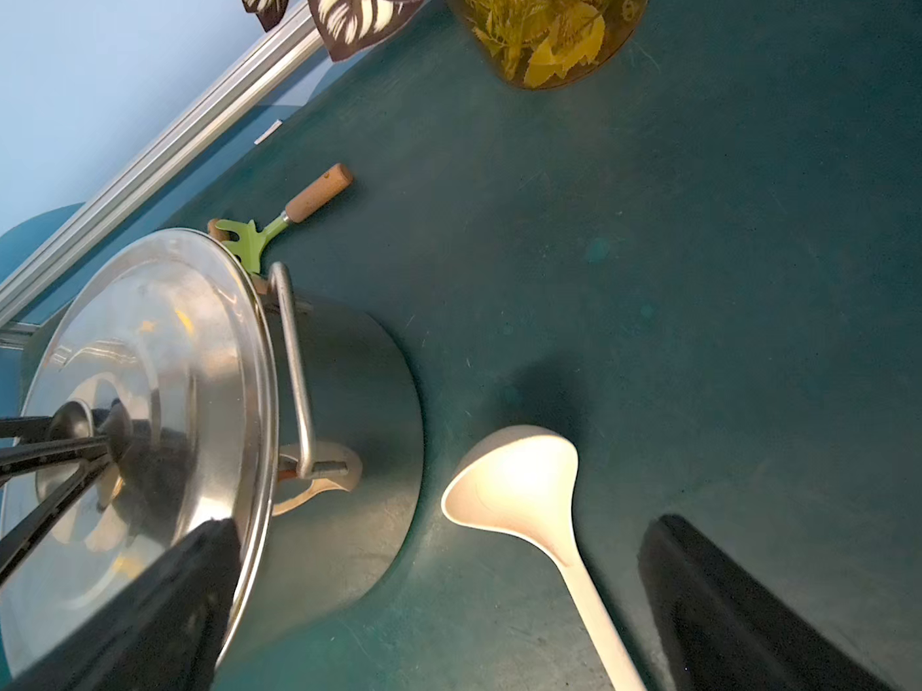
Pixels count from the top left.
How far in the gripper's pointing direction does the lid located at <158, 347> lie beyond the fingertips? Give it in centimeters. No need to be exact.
15
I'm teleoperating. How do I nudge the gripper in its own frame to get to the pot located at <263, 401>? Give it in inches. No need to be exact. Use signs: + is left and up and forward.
(3, -2, 5)
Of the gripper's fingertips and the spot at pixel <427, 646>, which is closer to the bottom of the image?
the spot at pixel <427, 646>
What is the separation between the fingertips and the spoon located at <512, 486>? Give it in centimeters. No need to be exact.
20
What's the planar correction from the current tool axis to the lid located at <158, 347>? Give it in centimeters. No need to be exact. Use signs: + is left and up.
(16, -4)
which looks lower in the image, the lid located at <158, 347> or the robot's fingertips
the robot's fingertips
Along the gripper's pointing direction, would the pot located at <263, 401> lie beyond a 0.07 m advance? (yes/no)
yes
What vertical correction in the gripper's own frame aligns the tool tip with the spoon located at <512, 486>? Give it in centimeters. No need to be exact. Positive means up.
-13
